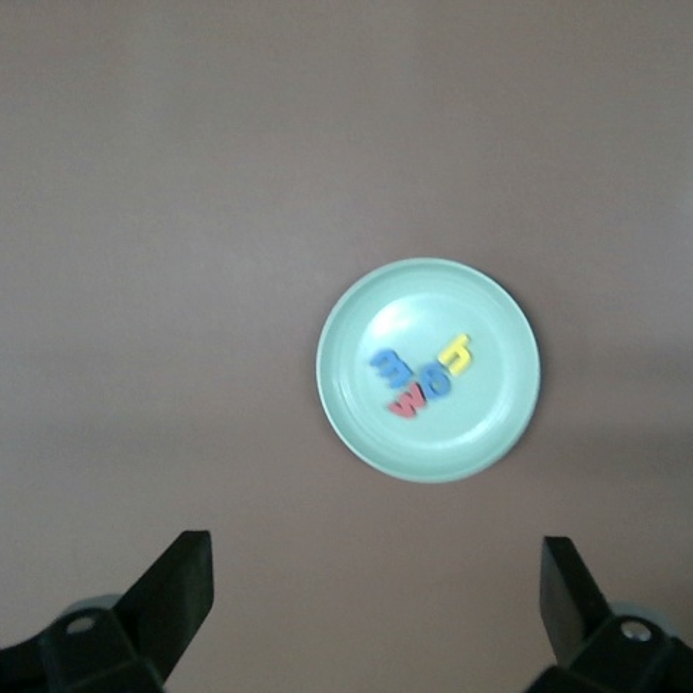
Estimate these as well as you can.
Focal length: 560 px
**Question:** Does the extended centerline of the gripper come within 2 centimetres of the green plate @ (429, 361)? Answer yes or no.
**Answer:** no

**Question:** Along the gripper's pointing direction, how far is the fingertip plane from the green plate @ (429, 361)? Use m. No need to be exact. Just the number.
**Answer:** 0.36

